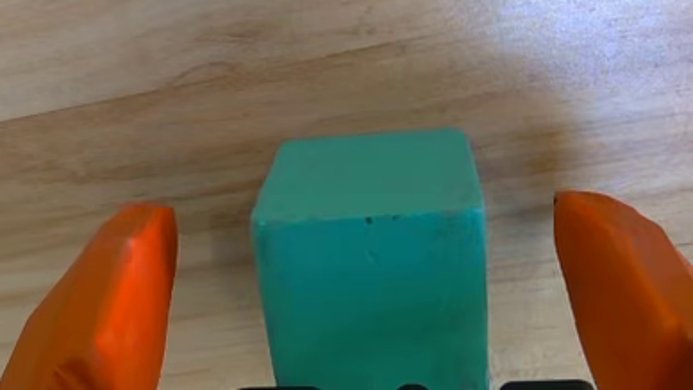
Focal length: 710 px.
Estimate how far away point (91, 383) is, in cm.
9.8
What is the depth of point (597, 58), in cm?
14.3
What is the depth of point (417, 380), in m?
0.129
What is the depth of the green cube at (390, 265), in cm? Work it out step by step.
Physical span ≈ 3.9 cm
Opposite edges: (258, 272), (486, 261)
Apparent span = sqrt((486 - 258)^2 + (272 - 261)^2) = 228 px
Distance from the camera = focal length * physical span / apparent span = 710 * 3.9 / 228 = 12.1 cm
